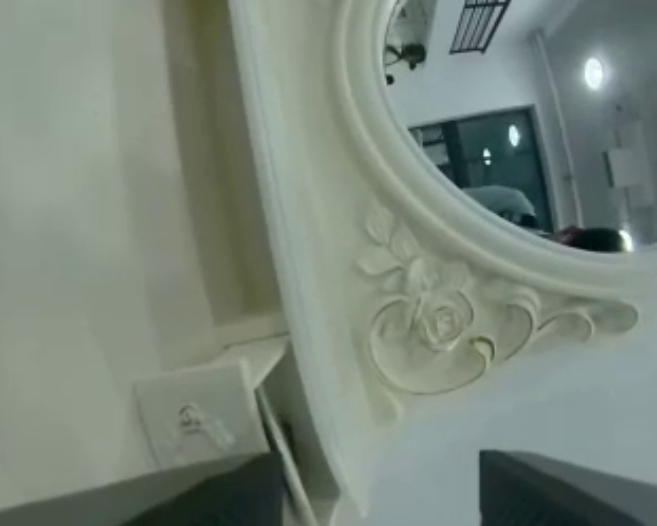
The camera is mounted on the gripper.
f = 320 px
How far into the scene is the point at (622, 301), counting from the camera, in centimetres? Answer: 24.8 cm
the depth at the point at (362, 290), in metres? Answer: 0.319 m
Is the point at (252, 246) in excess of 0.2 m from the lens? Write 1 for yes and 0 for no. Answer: 1
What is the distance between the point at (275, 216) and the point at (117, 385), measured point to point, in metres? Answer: 0.136 m
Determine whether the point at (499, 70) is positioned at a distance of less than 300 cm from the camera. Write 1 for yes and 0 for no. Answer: 0
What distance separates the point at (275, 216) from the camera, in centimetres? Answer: 20.8 cm
